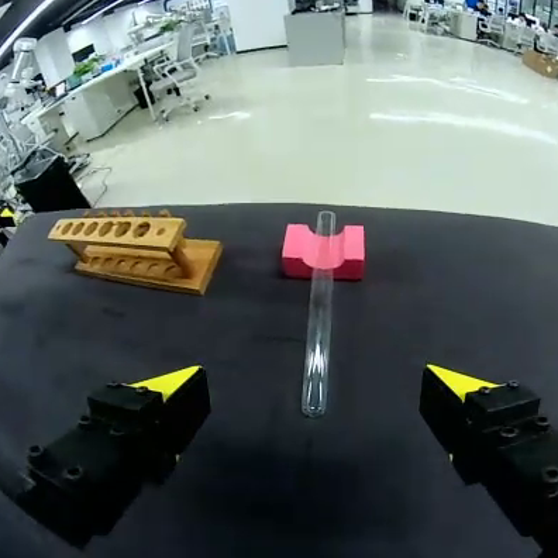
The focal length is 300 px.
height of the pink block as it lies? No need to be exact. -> 4 cm
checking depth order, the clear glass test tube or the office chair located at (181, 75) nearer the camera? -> the clear glass test tube
